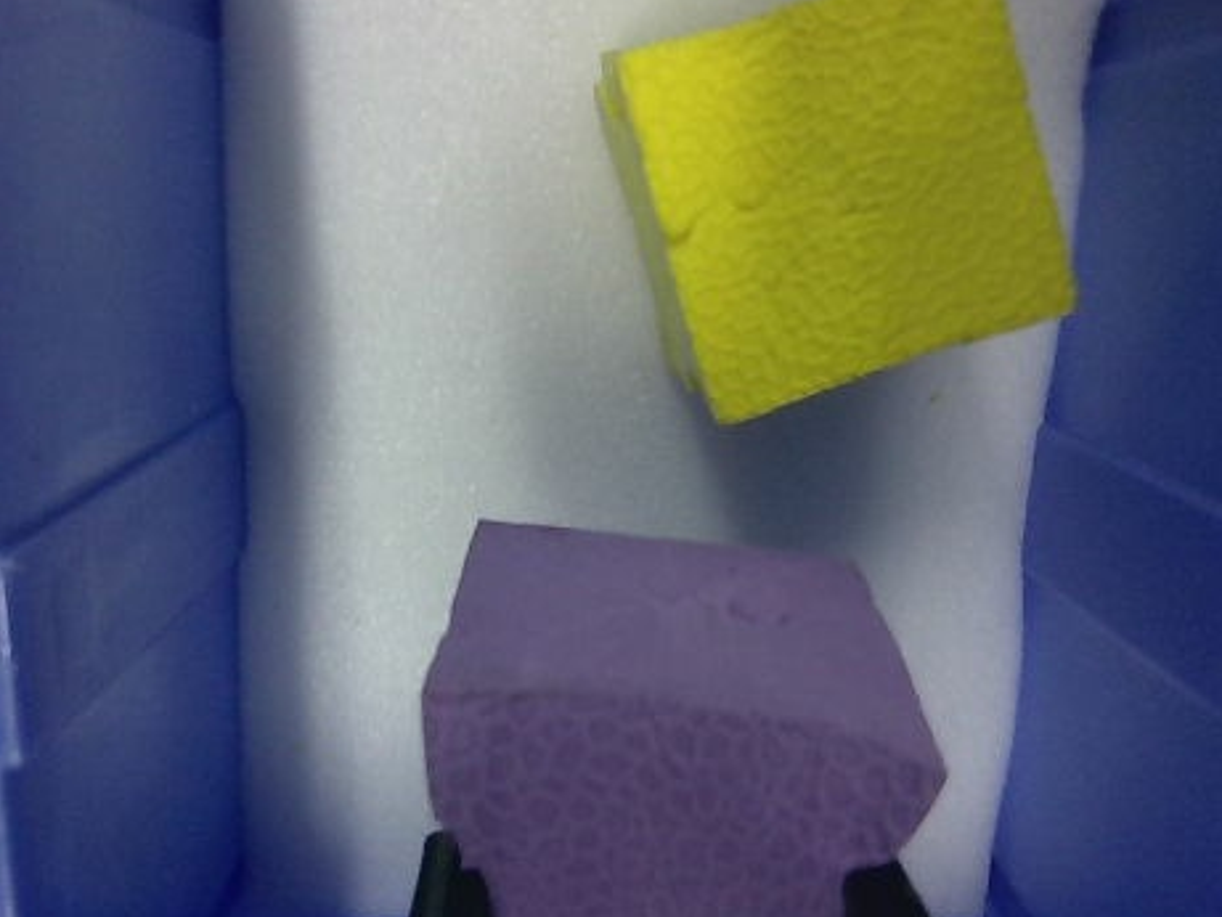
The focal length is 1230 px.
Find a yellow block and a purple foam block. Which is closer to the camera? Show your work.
Yellow block: pixel (841, 168), depth ≈ 18.7 cm
Purple foam block: pixel (671, 817), depth ≈ 13.5 cm
Depths: 13.5 < 18.7
Answer: purple foam block
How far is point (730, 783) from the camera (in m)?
0.134
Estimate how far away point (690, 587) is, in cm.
16.2
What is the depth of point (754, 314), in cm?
19.2
